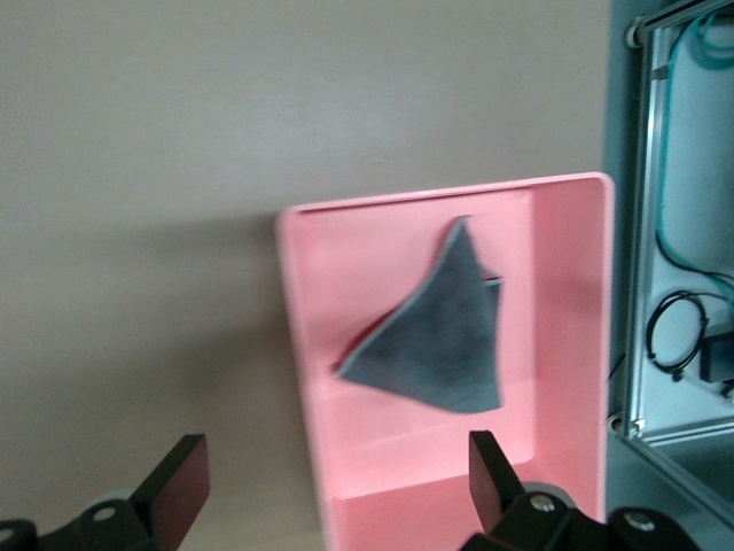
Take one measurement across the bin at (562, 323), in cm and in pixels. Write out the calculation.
Real size ≈ 27.2 cm
Edges: (301, 386), (607, 352)
Size in the image = √((607 - 301)² + (386 - 352)²) = 308 px
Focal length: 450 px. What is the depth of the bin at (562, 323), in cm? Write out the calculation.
Depth = focal length · real size / size in the image = 450 · 27.2 / 308 = 39.7 cm
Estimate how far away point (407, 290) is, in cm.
41.6
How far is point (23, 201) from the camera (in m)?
0.35
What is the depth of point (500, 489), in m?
0.11
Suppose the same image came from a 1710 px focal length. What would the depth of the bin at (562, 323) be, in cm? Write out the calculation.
Depth = focal length · real size / size in the image = 1710 · 27.2 / 308 = 151.0 cm
